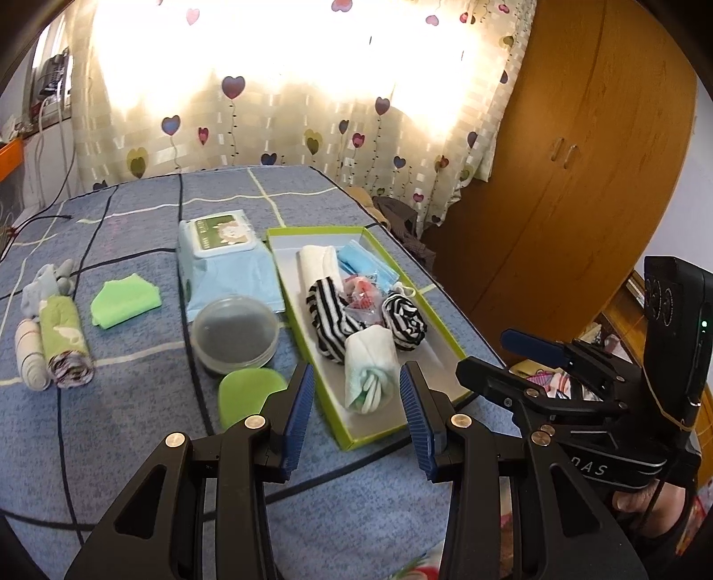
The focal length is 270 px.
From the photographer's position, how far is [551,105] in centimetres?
57.1

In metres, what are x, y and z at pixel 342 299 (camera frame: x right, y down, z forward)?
(-0.014, 0.000, 0.301)

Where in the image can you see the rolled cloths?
(53,343)

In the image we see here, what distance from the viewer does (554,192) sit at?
0.69 metres

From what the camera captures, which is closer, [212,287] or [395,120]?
[212,287]

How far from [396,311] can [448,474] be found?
0.23 metres

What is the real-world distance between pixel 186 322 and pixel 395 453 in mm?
237

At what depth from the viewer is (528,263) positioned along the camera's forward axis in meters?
0.84

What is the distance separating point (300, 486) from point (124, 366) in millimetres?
194

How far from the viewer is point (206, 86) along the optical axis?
42.6 centimetres

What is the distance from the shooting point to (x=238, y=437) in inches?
2.70

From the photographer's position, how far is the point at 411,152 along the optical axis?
2.819 ft

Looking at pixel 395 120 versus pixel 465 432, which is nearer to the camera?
pixel 465 432

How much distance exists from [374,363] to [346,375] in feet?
0.08

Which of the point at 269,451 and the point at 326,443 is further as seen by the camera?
the point at 326,443

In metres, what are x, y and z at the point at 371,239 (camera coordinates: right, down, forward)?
(0.025, -0.087, 0.395)

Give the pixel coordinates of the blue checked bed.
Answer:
[133, 446]

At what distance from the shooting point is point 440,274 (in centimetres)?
118.6

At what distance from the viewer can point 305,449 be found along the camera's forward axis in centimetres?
19.5
